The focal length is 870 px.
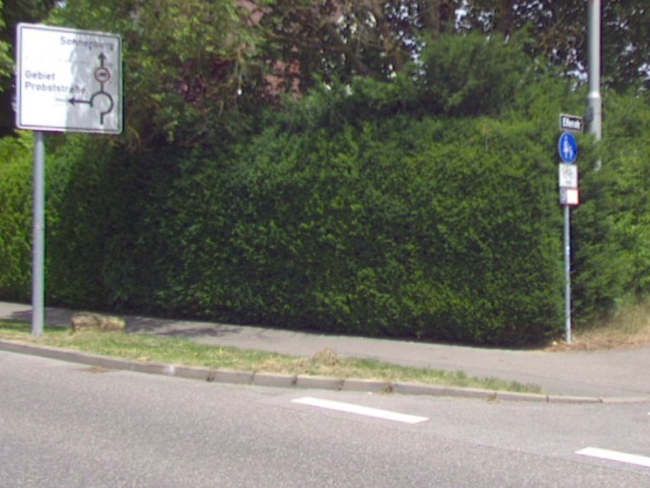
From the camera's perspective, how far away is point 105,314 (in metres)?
17.3

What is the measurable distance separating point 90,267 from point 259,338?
21.6ft

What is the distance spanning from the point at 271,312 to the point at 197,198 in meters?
2.68

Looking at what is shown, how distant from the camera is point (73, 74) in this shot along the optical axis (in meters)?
13.3

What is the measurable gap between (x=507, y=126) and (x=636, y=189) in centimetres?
274

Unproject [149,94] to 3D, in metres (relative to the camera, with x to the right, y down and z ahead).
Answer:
(-3.19, -2.66, 16.05)

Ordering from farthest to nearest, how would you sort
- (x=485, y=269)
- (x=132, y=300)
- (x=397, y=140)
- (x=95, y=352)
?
1. (x=132, y=300)
2. (x=397, y=140)
3. (x=485, y=269)
4. (x=95, y=352)

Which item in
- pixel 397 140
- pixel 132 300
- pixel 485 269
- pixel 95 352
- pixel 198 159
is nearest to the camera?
pixel 95 352

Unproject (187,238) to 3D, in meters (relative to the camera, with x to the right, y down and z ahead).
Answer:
(-2.50, -0.10, 16.11)

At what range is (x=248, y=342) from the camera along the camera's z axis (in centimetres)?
1278

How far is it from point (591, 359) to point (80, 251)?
471 inches

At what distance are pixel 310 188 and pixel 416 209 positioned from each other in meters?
2.18

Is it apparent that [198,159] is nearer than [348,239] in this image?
No

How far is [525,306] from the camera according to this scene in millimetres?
11322

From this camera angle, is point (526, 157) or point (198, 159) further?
point (198, 159)

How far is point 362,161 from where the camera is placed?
13.3 m

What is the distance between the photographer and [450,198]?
39.8ft

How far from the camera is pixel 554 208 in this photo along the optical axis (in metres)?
11.4

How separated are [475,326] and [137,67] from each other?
26.0 feet

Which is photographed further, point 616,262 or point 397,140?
point 397,140

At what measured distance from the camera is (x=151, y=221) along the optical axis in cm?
1671

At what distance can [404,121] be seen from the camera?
43.4ft

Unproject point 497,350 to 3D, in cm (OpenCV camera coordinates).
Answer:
(224, 133, 1118)
